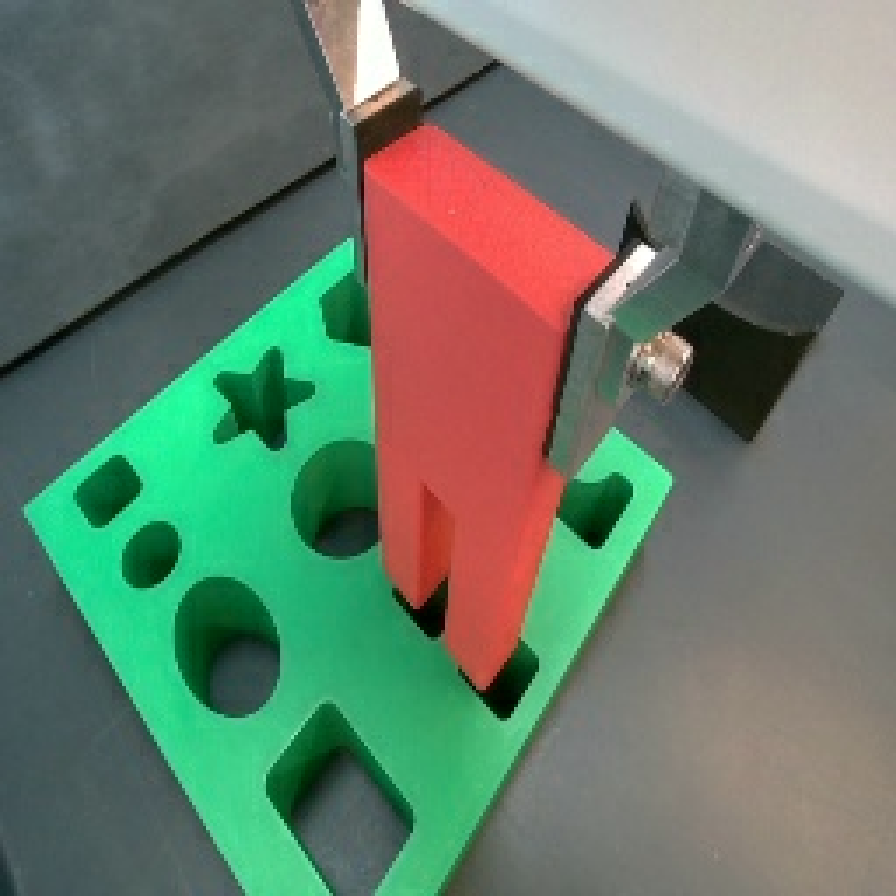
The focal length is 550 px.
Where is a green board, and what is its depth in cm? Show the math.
Position in the image: (201, 523)
Edges: (110, 438), (530, 729)
Apparent span = √((530 − 110)² + (729 − 438)²) = 511 px
True span ≈ 23.3 cm
Distance from the camera = focal length × true span ÷ apparent span = 550 × 23.3 ÷ 511 = 25.1 cm
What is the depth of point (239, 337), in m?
0.317
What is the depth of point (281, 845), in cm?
20.0
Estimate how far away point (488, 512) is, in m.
0.159
